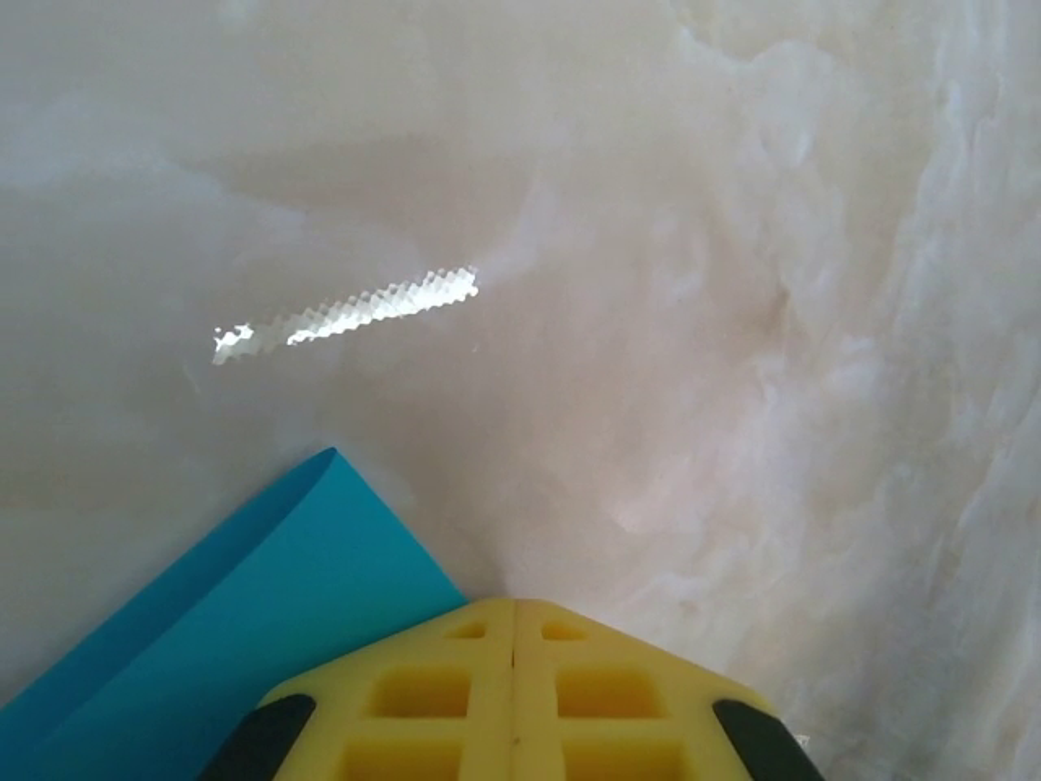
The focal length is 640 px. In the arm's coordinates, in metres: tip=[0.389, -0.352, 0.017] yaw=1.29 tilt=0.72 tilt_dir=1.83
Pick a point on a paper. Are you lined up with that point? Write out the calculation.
Paper: pixel (246, 637)
Where the gripper would land if it went straight down: (506, 623)
Error right in the picture ≈ -0.038 m
Error up in the picture ≈ 0.011 m (as if seen from straight overhead; perspective puts the point's pixel below the landing spot)
Picture right, in the arm's axes = (cos(yaw), sin(yaw)) = (cos(1.29), sin(1.29)) = (0.277, 0.961)
Picture up, in the arm's axes = (-sin(yaw), cos(yaw)) = (-0.961, 0.277)
Move = error right * picture right + error up * picture up = -0.038 * (0.277, 0.961) + 0.011 * (-0.961, 0.277) = (-0.021, -0.033) m
Target = tip + move = (0.389, -0.352) + (-0.021, -0.033) = (0.368, -0.385) m
Length of the move = sqrt((-0.021)^2 + (-0.033)^2) = 0.039 m
Lined up (within 0.02 m)? 0.039 >= 0.02, so no
